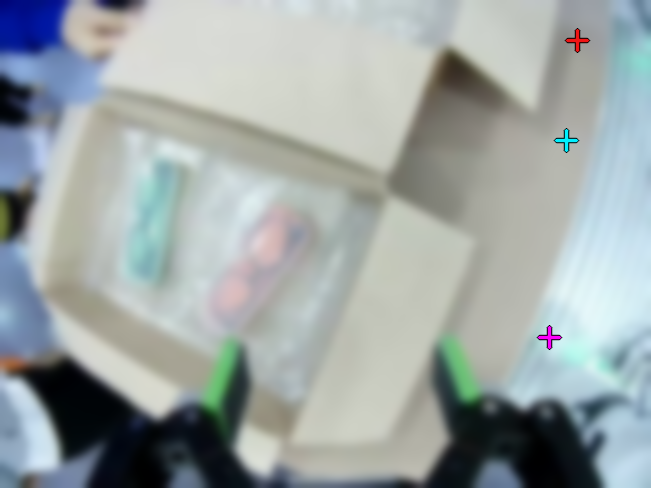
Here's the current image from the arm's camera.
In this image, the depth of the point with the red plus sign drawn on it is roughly 35.3 cm.
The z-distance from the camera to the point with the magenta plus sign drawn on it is 50.0 cm.
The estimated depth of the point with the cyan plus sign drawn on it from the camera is 36.4 cm.
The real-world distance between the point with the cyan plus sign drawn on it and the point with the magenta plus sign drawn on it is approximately 31.0 cm.
